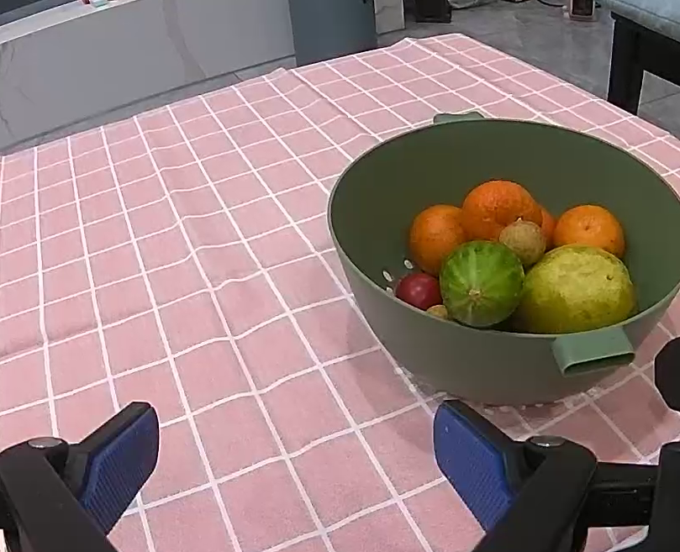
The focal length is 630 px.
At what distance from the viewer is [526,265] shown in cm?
32.1

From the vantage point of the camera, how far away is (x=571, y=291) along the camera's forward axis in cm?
29.7

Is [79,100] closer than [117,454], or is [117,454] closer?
[117,454]

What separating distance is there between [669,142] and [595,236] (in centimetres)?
24.9

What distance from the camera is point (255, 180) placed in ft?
1.669

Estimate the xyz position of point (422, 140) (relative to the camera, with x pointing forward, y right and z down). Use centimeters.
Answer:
(38.3, 5.2, -8.4)

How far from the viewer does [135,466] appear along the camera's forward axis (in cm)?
12.5

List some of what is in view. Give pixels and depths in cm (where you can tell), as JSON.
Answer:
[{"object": "pink checked cloth", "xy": [92, 275], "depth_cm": 43.1}, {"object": "small red fruit", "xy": [417, 289]}]

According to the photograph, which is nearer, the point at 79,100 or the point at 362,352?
the point at 362,352

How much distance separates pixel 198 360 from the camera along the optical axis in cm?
35.5

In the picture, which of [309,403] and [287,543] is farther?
[309,403]

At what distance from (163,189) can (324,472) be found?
31.2cm

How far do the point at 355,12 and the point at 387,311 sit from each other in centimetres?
154.9

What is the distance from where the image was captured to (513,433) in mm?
301

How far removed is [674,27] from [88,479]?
0.741 m

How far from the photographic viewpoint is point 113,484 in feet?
0.368

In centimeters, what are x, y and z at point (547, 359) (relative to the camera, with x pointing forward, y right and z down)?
(24.7, 8.6, 3.4)

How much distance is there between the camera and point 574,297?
0.969 ft
